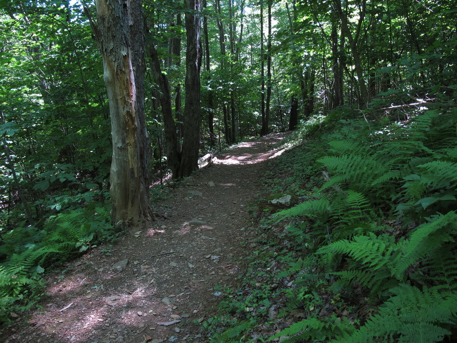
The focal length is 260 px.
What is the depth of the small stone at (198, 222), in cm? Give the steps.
Endpoints: (188, 221), (206, 222)
True size ≈ 38.0 cm
Size in the image = √((206 - 188)² + (222 - 221)²) = 18 px
Distance = focal length · true size / size in the image = 260 · 38.0 / 18 = 548.9 cm
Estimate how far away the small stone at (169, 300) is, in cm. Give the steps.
Endpoints: (161, 300), (174, 301)
True size ≈ 17.3 cm
Size in the image = √((174 - 161)² + (301 - 300)²) = 13 px
Distance = focal length · true size / size in the image = 260 · 17.3 / 13 = 346.0 cm
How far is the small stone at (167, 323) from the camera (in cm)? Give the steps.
Endpoints: (157, 324), (181, 320)
True size ≈ 27.9 cm
Size in the image = √((181 - 157)² + (324 - 320)²) = 24 px
Distance = focal length · true size / size in the image = 260 · 27.9 / 24 = 302.2 cm
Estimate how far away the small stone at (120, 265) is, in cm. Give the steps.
Endpoints: (113, 269), (128, 260)
True size ≈ 27.8 cm
Size in the image = √((128 - 113)² + (269 - 260)²) = 17 px
Distance = focal length · true size / size in the image = 260 · 27.8 / 17 = 425.2 cm
